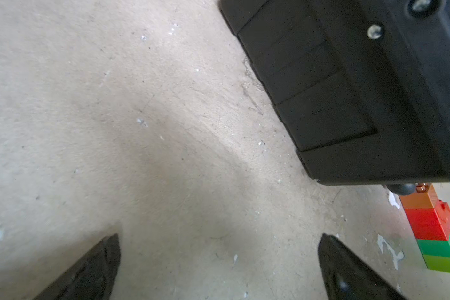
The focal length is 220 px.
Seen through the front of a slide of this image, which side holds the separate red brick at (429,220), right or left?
Right.
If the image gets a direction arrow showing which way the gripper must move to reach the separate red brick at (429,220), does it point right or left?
Right.
